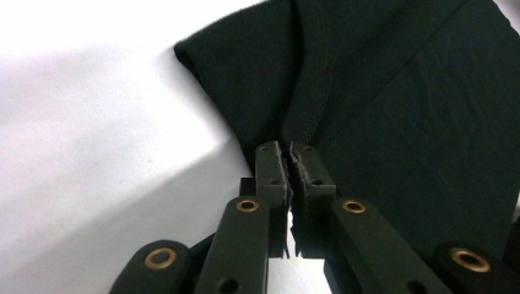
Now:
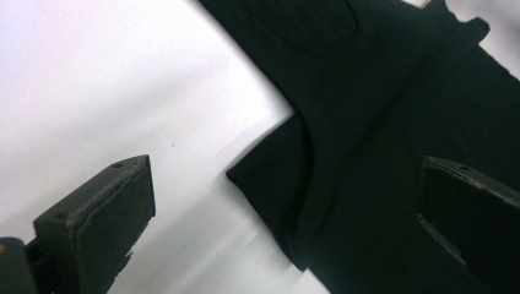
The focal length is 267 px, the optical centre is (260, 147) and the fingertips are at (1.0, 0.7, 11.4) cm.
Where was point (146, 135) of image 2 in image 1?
out of view
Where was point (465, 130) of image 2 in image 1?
[470, 71]
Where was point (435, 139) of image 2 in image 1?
[442, 72]
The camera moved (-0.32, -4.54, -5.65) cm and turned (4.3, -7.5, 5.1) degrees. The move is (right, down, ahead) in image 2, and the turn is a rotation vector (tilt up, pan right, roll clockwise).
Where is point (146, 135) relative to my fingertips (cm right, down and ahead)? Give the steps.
Same point in image 1: out of view, so can't triangulate
Depth by eye ≈ 17.4 cm
Right of the camera = (x − centre x) × depth ÷ focal length = (146 − 260) × 17.4 ÷ 267 = -7.4 cm
Down from the camera = (y − centre y) × depth ÷ focal length = (135 − 147) × 17.4 ÷ 267 = -0.8 cm
Offset = (right, down, depth) − fingertips = (-7.4, -0.8, 17.4) − (1.0, 0.7, 11.4) = (-8.4, -1.5, 6.0) cm
Between the fingers? no
